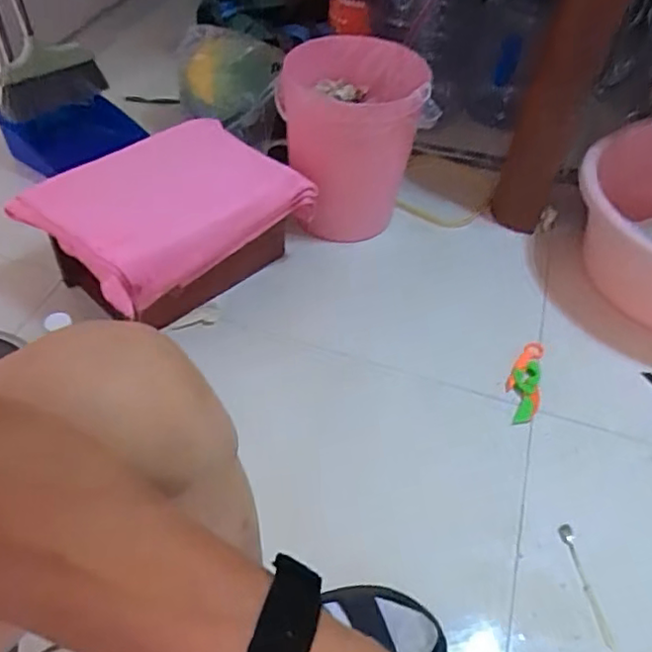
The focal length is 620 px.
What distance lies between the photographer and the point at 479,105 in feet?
4.692

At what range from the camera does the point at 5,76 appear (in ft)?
3.958

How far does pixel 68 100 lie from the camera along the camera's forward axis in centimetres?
125.7

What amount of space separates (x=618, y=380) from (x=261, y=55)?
0.864 metres

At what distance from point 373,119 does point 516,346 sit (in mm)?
440

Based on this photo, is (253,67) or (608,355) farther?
(253,67)

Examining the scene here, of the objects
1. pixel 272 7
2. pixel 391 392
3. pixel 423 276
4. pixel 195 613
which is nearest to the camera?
pixel 195 613

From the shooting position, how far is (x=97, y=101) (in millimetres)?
1313

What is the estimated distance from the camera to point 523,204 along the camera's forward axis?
4.001 ft

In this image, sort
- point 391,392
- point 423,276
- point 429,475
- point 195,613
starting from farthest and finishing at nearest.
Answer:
point 423,276 → point 391,392 → point 429,475 → point 195,613

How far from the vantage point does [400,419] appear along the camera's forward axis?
3.325 ft

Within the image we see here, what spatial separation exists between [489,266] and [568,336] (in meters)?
0.198

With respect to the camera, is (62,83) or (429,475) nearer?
(429,475)

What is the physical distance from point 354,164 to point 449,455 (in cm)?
51.0

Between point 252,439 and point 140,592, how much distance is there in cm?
84.0

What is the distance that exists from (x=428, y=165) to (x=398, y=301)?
15.34 inches

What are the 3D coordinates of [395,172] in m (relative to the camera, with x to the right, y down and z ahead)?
(0.123, -0.273, 1.100)

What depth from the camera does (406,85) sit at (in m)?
1.130

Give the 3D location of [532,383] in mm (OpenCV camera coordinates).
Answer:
(323, 90, 975)

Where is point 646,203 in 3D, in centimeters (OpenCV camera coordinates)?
(62.6, -24.0, 122.5)

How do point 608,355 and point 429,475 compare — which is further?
point 608,355

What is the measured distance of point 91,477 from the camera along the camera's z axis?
251 millimetres

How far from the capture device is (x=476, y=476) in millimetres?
899
